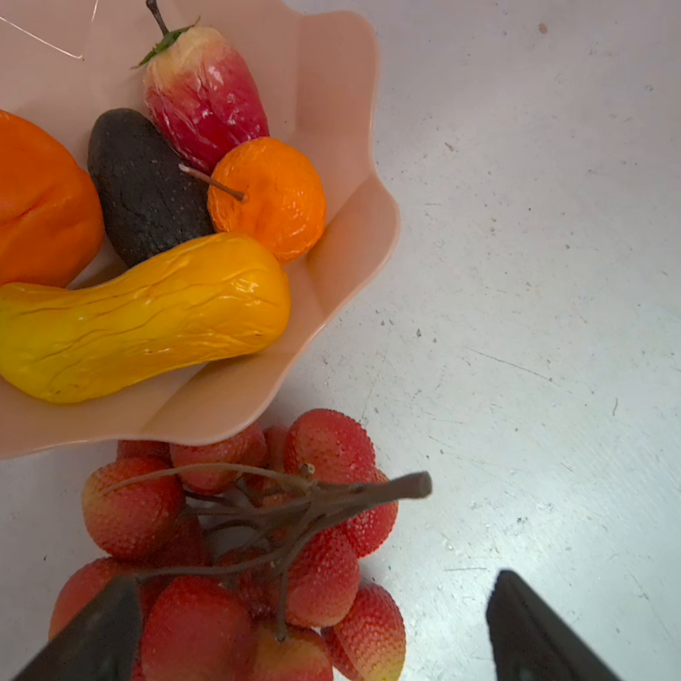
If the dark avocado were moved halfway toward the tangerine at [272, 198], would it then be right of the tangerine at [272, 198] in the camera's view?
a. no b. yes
a

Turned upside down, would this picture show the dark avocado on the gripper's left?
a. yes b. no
b

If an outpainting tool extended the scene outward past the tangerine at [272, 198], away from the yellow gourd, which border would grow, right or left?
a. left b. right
b

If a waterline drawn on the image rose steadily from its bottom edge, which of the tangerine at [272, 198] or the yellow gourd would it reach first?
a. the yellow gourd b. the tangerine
a

